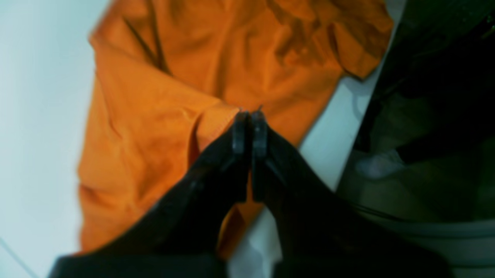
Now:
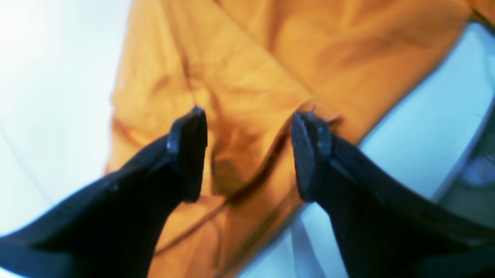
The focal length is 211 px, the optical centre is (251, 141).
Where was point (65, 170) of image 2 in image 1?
[39, 238]
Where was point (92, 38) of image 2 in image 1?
[48, 108]
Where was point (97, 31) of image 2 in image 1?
[53, 101]
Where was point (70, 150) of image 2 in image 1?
[41, 217]
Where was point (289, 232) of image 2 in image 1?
[254, 238]
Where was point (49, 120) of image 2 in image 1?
[10, 193]
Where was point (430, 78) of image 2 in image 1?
[322, 114]
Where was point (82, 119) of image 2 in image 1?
[50, 186]
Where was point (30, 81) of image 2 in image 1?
out of view
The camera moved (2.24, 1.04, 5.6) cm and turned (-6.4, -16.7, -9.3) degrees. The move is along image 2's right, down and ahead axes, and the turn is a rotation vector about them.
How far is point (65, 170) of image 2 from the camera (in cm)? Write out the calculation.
Match in image 1: (39, 238)
Lens distortion: too large to triangulate
Estimated depth ~ 17.2 cm
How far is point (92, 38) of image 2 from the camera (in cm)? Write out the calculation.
Match in image 1: (48, 108)
Lens distortion: small
With the camera's turn undone = (48, 108) rotated by (6.4, 16.7, 9.3) degrees = (147, 69)
Shift in x = 147 - 92 = 55 px
Pixels from centre = 147 - 251 = -104 px
Depth = (focal length * move right - pixels from centre * move ahead) / shift = (211 * 2.24 - (-104) * 5.6) / 55 = (472.64 - (-582.4)) / 55 = 1055.04 / 55 = 19.2 cm
